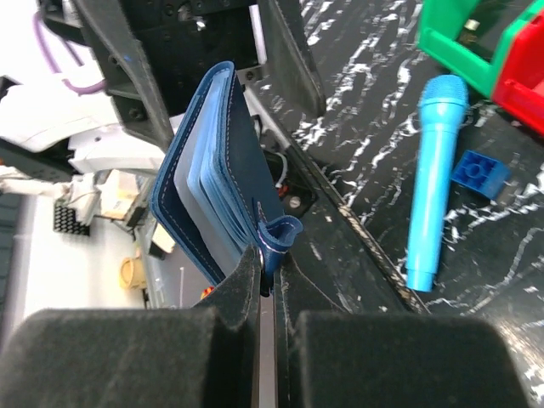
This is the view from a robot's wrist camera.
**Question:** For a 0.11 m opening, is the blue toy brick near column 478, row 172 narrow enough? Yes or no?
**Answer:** Yes.

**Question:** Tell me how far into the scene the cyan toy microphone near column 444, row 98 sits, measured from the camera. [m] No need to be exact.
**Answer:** 0.35 m.

